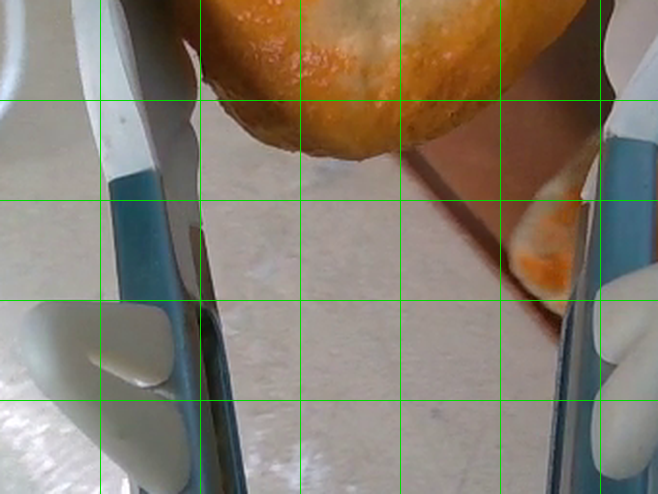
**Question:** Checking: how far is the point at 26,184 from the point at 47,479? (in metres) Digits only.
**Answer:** 0.101

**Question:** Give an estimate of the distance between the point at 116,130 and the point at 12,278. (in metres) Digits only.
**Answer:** 0.193

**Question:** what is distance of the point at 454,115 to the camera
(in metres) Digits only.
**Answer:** 0.115

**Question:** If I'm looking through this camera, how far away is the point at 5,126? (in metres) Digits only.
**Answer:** 0.272

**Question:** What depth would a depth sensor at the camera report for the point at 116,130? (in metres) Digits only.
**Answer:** 0.095

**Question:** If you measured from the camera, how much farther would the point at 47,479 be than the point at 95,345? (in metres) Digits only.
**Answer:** 0.184

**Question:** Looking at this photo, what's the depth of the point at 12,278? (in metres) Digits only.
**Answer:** 0.268

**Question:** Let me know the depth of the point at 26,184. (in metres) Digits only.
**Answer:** 0.270

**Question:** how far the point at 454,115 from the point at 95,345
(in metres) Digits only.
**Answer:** 0.064

